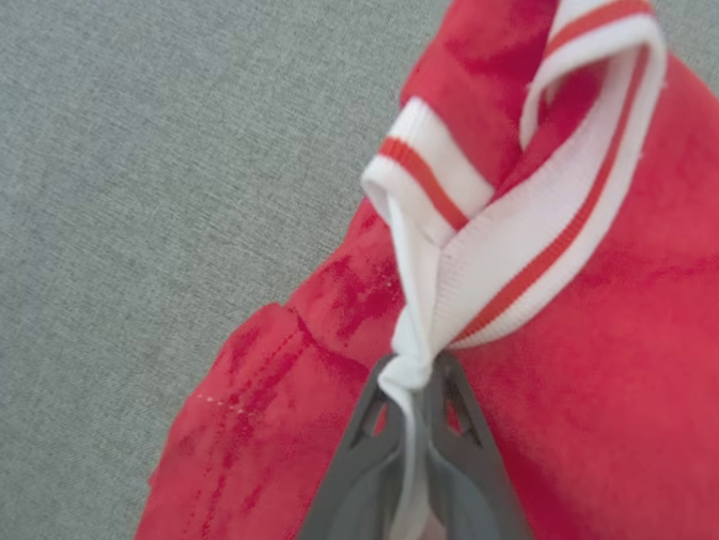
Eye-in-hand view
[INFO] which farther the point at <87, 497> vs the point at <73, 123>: The point at <73, 123>
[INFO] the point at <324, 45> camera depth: 189 mm
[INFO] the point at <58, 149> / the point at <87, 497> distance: 115 mm
